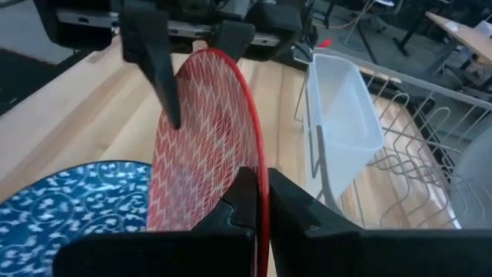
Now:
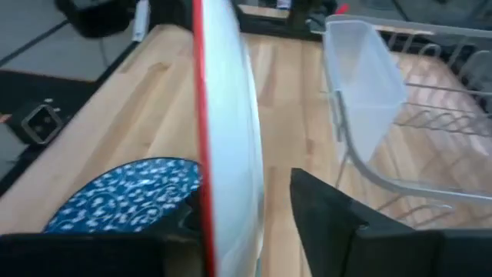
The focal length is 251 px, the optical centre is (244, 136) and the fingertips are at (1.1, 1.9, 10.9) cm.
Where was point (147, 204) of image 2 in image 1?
[107, 212]
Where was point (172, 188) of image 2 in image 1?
[138, 197]
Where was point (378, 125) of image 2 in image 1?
[354, 167]
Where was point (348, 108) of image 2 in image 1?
[327, 146]
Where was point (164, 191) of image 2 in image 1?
[128, 200]
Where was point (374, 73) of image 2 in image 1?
[353, 113]
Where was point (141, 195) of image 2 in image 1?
[101, 201]
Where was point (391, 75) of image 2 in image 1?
[370, 120]
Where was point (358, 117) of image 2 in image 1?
[335, 155]
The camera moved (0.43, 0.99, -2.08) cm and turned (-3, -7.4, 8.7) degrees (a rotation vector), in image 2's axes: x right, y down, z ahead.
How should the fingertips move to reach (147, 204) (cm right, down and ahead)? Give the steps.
In image 1: (107, 212)
Lens distortion: too large to triangulate
Estimated depth ≈ 28.5 cm
Right of the camera = (x − centre x) × depth / focal length = (147 − 244) × 28.5 / 251 = -11.0 cm
Down from the camera = (y − centre y) × depth / focal length = (204 − 136) × 28.5 / 251 = 7.7 cm
Offset = (right, down, depth) − fingertips = (-11.0, 7.7, 28.5) − (1.1, 1.9, 10.9) = (-12.1, 5.8, 17.6) cm
Would the fingertips close on that exact spot? no
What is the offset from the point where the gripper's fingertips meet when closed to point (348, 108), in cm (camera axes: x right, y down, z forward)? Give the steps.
In image 1: (327, 146)
Lens distortion: small
Corrected for the turn = (327, 146) rotated by (3, 7.4, -8.7) degrees = (364, 117)
Shift in x = 364 − 348 = 16 px
Pixels from centre = 364 − 244 = 120 px
Depth = (focal length × move right − pixels from centre × move ahead) / shift = (251 × 0.43 − 120 × (-2.08)) / 16 = (107.93 − (-249.6)) / 16 = 357.53 / 16 = 22.3 cm
Right of the camera = (x − centre x) × depth / focal length = (348 − 244) × 22.3 / 251 = 9.2 cm
Down from the camera = (y − centre y) × depth / focal length = (108 − 136) × 22.3 / 251 = -2.5 cm
Offset = (right, down, depth) − fingertips = (9.2, -2.5, 22.3) − (1.1, 1.9, 10.9) = (8.1, -4.4, 11.4) cm
Would the fingertips close on that exact spot? no
